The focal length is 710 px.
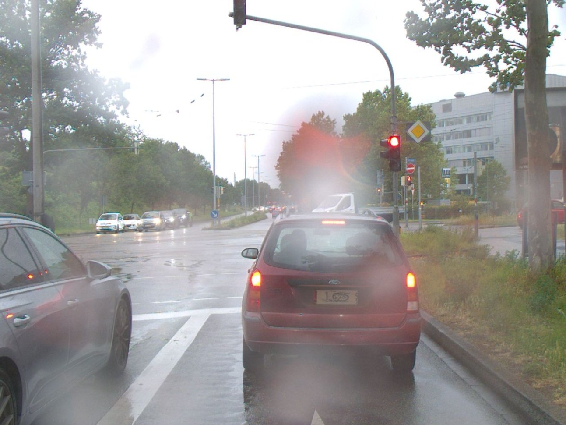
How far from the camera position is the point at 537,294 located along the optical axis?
8.62 meters

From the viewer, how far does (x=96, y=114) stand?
210 ft

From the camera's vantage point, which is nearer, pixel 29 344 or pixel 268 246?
pixel 268 246

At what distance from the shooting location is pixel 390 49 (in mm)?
16517

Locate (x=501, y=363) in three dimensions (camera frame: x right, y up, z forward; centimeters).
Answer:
(207, -136, 663)

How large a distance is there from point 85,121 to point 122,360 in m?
64.2

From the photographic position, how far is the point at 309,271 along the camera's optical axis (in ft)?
20.1

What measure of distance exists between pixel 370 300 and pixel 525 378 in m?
1.51

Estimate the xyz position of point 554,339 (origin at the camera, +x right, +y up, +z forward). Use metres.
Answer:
(2.69, -1.20, 6.93)

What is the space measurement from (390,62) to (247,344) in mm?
11905

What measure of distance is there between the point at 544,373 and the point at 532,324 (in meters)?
1.17

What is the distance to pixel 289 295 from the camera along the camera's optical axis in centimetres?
608

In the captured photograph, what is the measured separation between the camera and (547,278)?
28.0 ft

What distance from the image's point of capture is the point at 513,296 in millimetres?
9593

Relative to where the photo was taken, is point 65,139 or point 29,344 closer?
point 29,344

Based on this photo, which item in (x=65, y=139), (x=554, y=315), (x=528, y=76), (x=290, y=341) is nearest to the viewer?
(x=290, y=341)

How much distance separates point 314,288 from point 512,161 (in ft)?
8.35

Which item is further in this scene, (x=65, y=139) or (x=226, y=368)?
(x=65, y=139)

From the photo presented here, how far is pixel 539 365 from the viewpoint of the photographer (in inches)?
272

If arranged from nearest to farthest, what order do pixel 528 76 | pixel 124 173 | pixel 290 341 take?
pixel 290 341, pixel 528 76, pixel 124 173

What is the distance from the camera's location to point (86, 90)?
68.5 metres

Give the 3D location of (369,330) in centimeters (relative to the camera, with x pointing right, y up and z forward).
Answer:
(74, -96, 603)

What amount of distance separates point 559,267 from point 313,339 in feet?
18.1
